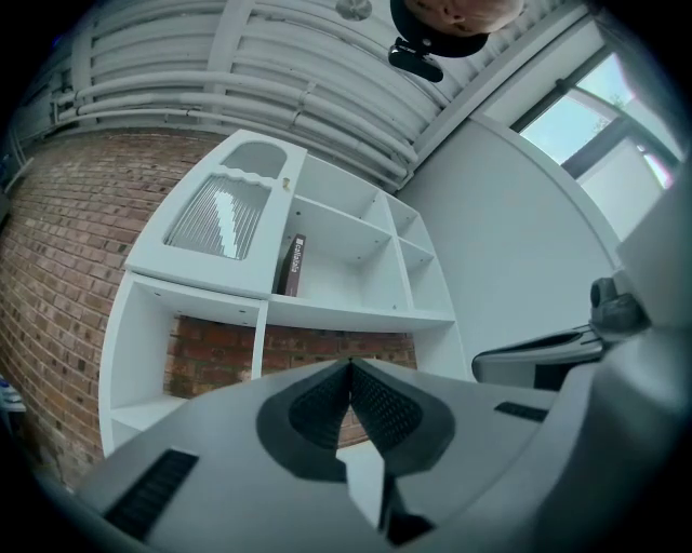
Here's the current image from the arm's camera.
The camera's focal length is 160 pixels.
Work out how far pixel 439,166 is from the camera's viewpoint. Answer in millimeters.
approximately 1157 mm
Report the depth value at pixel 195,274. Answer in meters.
approximately 0.218 m
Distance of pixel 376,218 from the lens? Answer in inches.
approximately 28.9 in
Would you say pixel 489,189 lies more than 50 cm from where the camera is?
yes
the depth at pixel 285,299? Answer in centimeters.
approximately 30.2 cm
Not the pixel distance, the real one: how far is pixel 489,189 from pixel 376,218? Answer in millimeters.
approximately 824 mm
